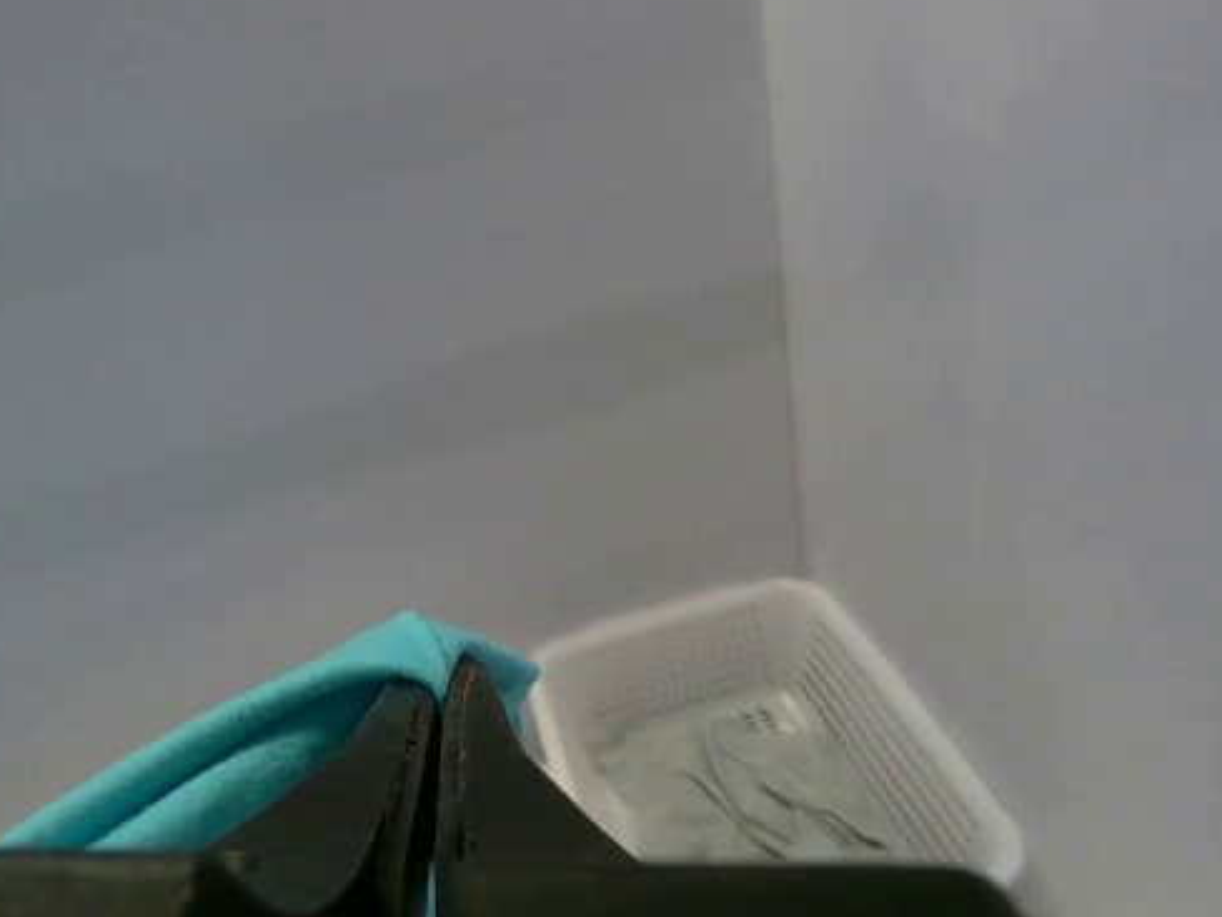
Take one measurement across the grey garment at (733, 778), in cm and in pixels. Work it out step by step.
Actual size ≈ 19.7 cm
Edges: (610, 783), (855, 774)
Size in the image = √((855 − 610)² + (783 − 774)²) = 245 px
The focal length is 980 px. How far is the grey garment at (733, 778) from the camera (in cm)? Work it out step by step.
Depth = focal length × actual size / size in the image = 980 × 19.7 / 245 = 78.8 cm
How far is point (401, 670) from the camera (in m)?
0.134
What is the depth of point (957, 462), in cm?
55.9
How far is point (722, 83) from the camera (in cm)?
64.7
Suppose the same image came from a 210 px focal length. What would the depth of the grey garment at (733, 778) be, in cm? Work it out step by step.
Depth = focal length × actual size / size in the image = 210 × 19.7 / 245 = 16.9 cm
